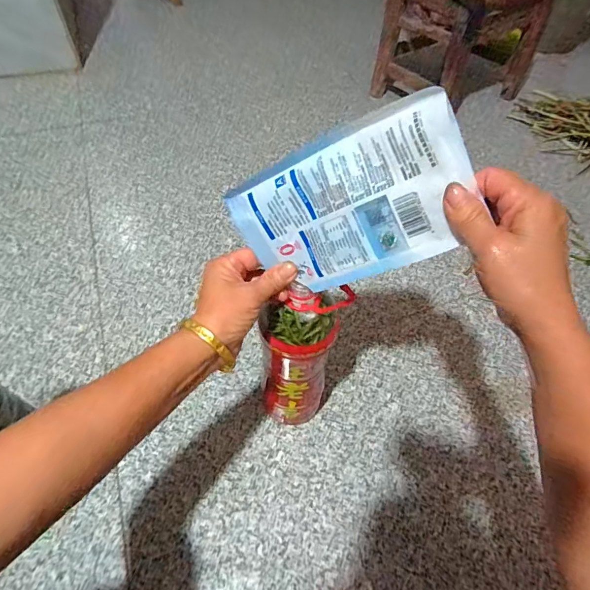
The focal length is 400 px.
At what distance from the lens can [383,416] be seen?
0.621 m

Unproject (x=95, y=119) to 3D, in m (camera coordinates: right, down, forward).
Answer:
(-0.528, -0.467, 1.053)

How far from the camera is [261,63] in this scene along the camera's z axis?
4.160ft

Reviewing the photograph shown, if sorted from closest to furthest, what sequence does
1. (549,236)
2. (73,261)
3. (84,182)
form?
(549,236)
(73,261)
(84,182)

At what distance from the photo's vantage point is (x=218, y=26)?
56.62 inches

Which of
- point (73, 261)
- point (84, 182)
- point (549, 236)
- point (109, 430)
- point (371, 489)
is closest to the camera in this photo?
point (549, 236)

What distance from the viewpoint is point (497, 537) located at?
532mm

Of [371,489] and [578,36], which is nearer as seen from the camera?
[371,489]

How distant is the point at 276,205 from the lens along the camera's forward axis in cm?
33.8

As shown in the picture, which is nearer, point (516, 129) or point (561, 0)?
point (516, 129)

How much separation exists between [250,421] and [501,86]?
1247 mm

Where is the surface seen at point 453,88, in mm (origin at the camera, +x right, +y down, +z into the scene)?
(416, -543, 999)

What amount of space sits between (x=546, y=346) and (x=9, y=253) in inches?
35.56

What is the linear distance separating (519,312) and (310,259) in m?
0.174

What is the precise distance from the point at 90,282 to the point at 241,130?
1.858 ft

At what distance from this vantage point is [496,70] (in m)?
1.172

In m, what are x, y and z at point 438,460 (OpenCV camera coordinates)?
(0.213, 0.244, 0.587)

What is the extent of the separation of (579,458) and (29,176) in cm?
110.8

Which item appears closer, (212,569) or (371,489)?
(212,569)

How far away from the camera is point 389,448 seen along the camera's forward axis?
1.948 feet

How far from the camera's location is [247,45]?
1352mm

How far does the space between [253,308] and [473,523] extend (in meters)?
0.456

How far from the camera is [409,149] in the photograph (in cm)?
27.1
